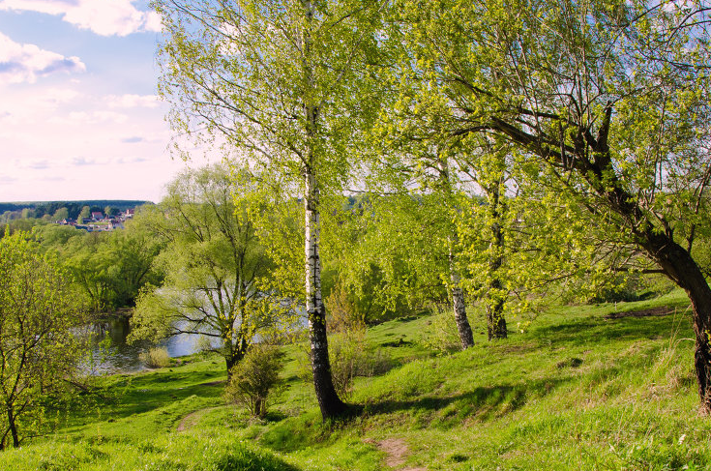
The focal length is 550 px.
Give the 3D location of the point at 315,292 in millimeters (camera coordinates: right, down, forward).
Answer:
(-932, 1393, 13053)

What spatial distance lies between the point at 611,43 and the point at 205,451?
863cm

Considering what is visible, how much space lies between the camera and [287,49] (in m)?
12.8

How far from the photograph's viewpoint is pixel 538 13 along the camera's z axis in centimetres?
865

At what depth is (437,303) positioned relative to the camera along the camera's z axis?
23.9 m

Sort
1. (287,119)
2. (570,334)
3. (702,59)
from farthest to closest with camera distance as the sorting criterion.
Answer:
(570,334) → (287,119) → (702,59)

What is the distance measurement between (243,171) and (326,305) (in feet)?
28.0

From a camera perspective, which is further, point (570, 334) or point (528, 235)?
point (570, 334)

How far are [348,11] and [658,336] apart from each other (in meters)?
10.6

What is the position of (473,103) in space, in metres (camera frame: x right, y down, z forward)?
(1.72, -1.89, 8.12)

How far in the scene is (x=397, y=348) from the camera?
2744 centimetres

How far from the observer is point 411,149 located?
30.1 ft

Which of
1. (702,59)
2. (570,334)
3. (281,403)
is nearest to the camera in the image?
(702,59)

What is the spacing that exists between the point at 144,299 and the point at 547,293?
27296 millimetres

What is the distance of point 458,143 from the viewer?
339 inches

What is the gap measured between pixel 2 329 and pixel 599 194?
1780 cm

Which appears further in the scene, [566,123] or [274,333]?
[274,333]

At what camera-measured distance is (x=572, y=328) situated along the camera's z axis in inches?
641

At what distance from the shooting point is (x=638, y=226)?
7120 millimetres

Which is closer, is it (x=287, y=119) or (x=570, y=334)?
(x=287, y=119)

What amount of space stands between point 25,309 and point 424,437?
14.1m

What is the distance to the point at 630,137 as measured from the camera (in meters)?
8.18

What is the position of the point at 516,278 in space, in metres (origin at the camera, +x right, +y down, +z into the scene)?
(2.25, 0.61, 7.56)
